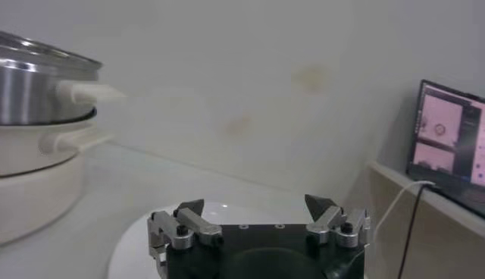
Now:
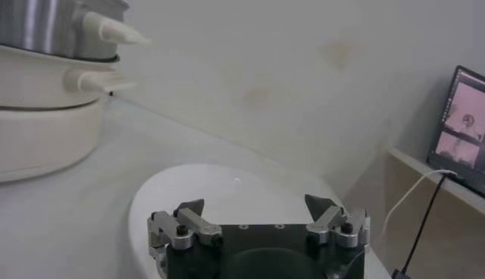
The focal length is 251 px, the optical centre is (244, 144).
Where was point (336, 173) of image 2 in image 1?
[323, 191]
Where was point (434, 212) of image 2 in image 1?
[417, 224]
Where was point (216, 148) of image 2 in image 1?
[202, 181]
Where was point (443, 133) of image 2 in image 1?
[418, 143]
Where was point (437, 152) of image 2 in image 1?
[415, 162]
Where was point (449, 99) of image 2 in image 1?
[419, 111]
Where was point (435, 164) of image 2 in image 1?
[414, 174]
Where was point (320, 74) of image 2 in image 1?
[296, 99]
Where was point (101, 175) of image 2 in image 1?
[85, 226]
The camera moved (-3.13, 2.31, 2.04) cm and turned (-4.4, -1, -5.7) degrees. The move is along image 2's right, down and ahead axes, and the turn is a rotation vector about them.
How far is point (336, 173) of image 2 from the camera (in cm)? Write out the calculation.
In image 1: (323, 191)
Lens distortion: small
With the camera's turn undone = (323, 191) rotated by (4.4, 1, 5.7) degrees = (323, 179)
Shift in x = 323 - 336 = -13 px
Pixels from centre = 323 - 244 = 79 px
Depth = (focal length * move right - pixels from centre * move ahead) / shift = (251 * (-3.13) - 79 * 2.04) / (-13) = (-785.63 - 161.16) / (-13) = -946.79 / (-13) = 72.8 cm
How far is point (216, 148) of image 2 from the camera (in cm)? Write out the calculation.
In image 1: (202, 181)
Lens distortion: small
With the camera's turn undone = (202, 181) rotated by (4.4, 1, 5.7) degrees = (204, 157)
Shift in x = 204 - 216 = -12 px
Pixels from centre = 204 - 244 = -40 px
Depth = (focal length * move right - pixels from centre * move ahead) / shift = (251 * (-3.13) - (-40) * 2.04) / (-12) = (-785.63 - (-81.6)) / (-12) = -704.03 / (-12) = 58.7 cm
